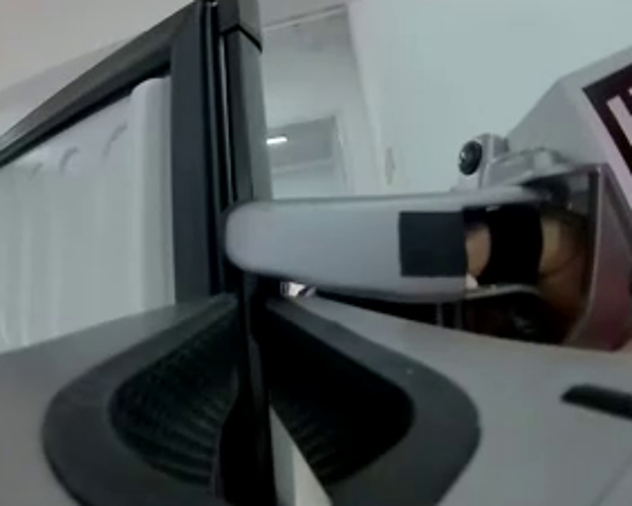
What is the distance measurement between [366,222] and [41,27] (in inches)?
100.28

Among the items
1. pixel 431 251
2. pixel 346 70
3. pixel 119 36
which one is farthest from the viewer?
pixel 346 70

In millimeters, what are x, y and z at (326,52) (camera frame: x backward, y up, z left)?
(-3117, 2049, -169)

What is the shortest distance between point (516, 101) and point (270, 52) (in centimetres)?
294.3

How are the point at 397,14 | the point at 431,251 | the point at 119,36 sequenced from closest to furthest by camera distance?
the point at 431,251 → the point at 397,14 → the point at 119,36

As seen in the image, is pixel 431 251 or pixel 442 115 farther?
pixel 442 115

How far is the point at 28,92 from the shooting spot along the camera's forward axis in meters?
1.542

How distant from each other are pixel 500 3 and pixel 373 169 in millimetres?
2058

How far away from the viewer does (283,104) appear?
3243 millimetres

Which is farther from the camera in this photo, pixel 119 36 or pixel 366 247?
pixel 119 36

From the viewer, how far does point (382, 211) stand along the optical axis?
0.108 meters

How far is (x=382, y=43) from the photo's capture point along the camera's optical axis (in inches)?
45.08

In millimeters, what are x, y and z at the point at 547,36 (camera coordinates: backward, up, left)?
(-1030, 735, -939)

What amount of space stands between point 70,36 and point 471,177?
218.5cm

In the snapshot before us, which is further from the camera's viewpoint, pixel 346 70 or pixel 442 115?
pixel 346 70

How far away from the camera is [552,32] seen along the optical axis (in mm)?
1024

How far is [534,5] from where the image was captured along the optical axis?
3.341 feet

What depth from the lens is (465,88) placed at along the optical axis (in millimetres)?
1115

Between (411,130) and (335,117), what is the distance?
7.195 ft

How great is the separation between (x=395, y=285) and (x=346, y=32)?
146.32 inches

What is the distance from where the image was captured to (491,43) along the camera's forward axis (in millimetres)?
1074

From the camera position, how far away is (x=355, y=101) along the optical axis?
3.096 meters

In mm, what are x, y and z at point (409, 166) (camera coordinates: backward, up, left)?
(-1169, 287, -332)
